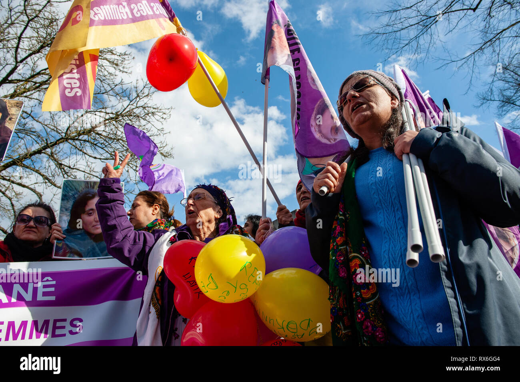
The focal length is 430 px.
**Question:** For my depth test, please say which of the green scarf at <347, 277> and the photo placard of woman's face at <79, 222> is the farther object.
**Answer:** The photo placard of woman's face

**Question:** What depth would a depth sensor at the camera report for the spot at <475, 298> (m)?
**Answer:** 1.07 meters

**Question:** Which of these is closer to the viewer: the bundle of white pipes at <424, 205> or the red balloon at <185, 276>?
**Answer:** The bundle of white pipes

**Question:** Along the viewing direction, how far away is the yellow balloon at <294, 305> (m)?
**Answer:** 1.36 meters

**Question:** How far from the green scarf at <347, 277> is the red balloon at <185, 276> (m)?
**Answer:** 0.64 meters

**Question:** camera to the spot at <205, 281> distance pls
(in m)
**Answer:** 1.38 meters

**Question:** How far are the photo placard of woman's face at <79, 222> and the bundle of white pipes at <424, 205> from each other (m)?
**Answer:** 1.85 meters

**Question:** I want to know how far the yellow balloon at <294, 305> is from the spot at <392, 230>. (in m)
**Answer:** 0.38 meters

